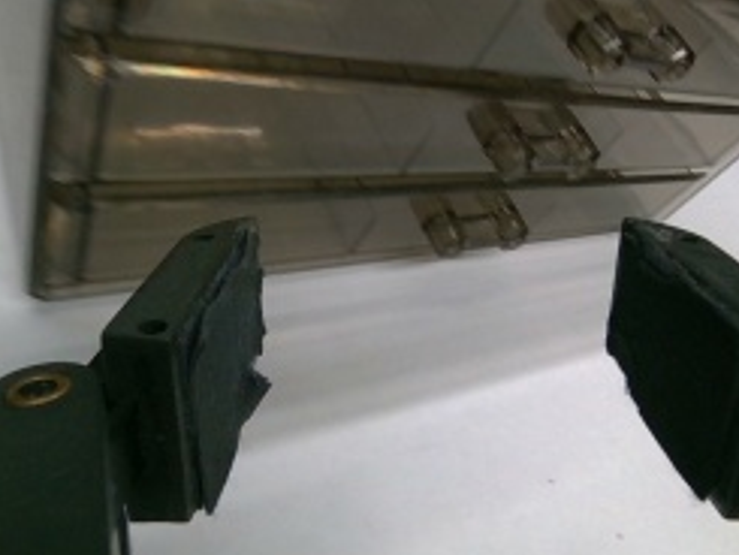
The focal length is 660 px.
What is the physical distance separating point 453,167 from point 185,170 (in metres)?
0.069

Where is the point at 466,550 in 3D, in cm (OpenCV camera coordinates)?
(2.3, 6.5, 15.7)

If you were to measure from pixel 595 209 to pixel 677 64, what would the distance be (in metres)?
0.082

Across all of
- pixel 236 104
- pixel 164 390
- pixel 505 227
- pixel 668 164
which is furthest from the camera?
pixel 668 164

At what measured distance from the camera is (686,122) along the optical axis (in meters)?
0.197

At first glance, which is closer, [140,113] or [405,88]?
[140,113]

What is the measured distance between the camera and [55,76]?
0.322 ft

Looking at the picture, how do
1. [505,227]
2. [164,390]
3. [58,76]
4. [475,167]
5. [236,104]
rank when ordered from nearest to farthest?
[164,390] → [58,76] → [236,104] → [475,167] → [505,227]

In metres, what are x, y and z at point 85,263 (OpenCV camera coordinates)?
(-0.060, -0.003, 0.142)

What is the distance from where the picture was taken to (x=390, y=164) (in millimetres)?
156

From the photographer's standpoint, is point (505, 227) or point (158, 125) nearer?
point (158, 125)

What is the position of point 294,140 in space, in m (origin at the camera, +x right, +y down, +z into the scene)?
(-0.015, -0.028, 0.134)

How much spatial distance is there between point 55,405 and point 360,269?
5.03 inches

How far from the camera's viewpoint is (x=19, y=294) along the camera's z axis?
0.147 metres

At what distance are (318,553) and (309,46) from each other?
0.104 m

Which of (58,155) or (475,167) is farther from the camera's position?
(475,167)

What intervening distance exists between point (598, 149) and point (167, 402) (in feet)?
0.507

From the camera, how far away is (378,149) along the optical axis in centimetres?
14.8

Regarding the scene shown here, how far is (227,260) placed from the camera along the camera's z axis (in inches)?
3.51

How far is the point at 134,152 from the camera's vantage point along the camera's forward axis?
12.0 centimetres

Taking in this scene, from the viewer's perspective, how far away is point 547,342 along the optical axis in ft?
0.677

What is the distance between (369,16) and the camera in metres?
0.114

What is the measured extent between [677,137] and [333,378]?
13.4 centimetres
